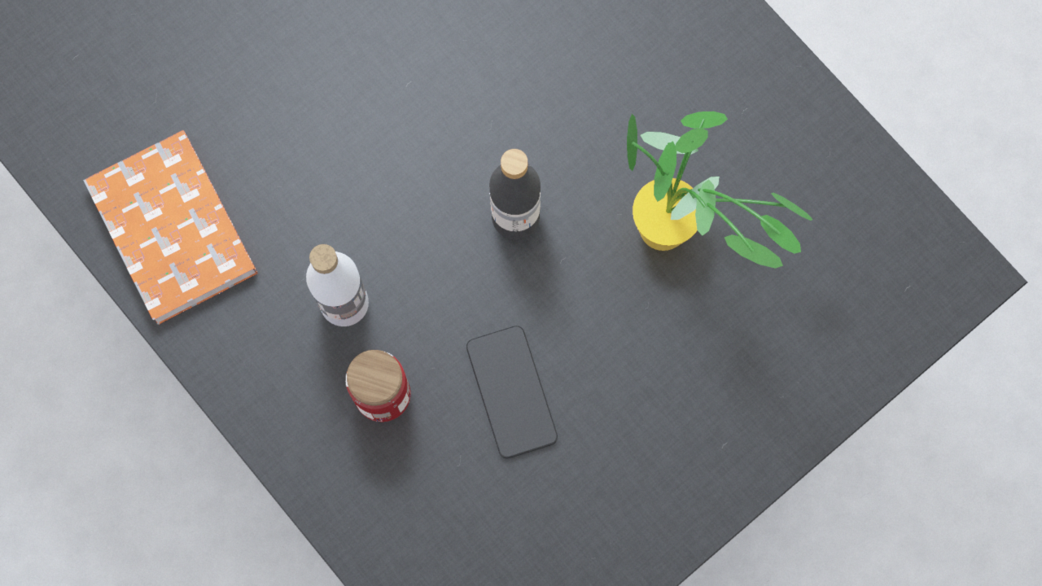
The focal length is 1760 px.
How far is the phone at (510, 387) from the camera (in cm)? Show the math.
Physical size ≈ 15.2 cm
Edge pixels: (493, 333), (530, 451)
Size in the image = √((530 − 493)² + (451 − 333)²) = 124 px
Distance from the camera = focal length × physical size / size in the image = 1760 × 15.2 / 124 = 215.7 cm
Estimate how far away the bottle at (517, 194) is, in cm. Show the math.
Physical size ≈ 5.8 cm
Edge pixels: (490, 194), (540, 194)
Size in the image = 540 − 490 = 50 px
Distance from the camera = focal length × physical size / size in the image = 1760 × 5.8 / 50 = 204.2 cm
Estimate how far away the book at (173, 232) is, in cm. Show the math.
Physical size ≈ 20.6 cm
Edge pixels: (134, 154), (206, 298)
Size in the image = √((206 − 134)² + (298 − 154)²) = 161 px
Distance from the camera = focal length × physical size / size in the image = 1760 × 20.6 / 161 = 225.2 cm
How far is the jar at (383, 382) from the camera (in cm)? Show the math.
Physical size ≈ 6.6 cm
Edge pixels: (352, 398), (404, 372)
Size in the image = √((404 − 352)² + (398 − 372)²) = 58 px
Distance from the camera = focal length × physical size / size in the image = 1760 × 6.6 / 58 = 200.3 cm
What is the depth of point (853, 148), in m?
2.211
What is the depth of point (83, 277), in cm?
296.7
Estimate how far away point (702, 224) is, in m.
1.920
